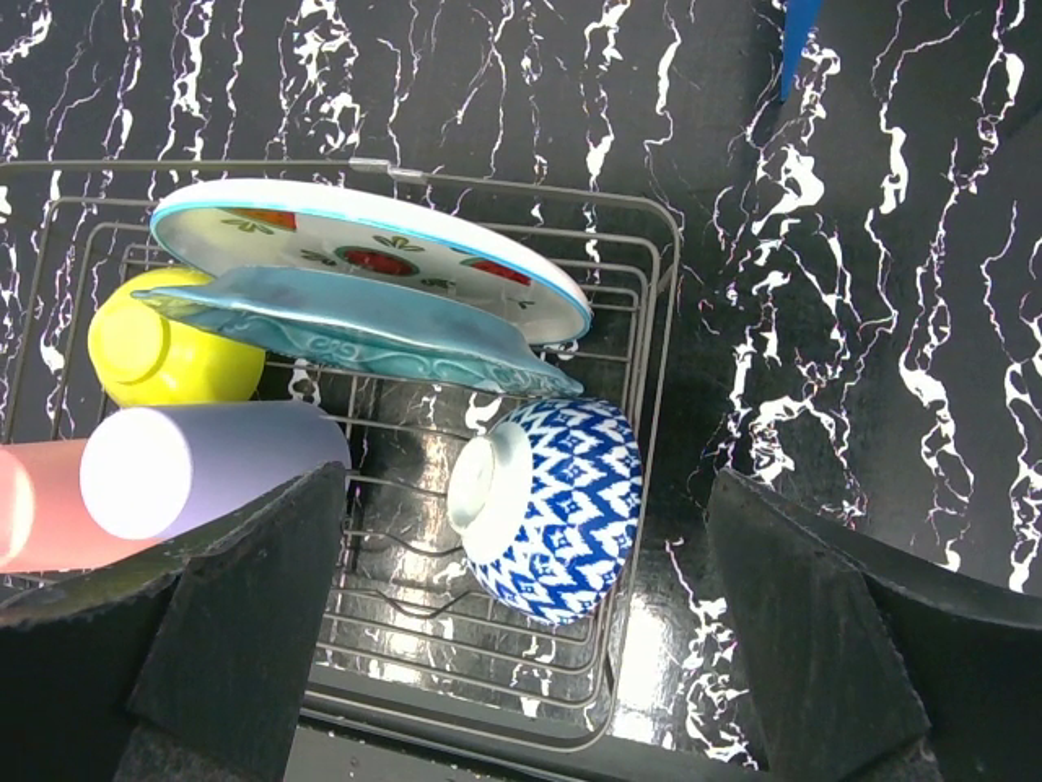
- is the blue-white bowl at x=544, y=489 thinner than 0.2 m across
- yes
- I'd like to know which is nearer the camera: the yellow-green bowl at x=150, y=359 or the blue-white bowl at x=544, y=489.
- the blue-white bowl
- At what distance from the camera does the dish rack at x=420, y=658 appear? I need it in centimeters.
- around 41.0 cm
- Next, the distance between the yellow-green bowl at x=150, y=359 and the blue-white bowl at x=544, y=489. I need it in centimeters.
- around 25.6 cm
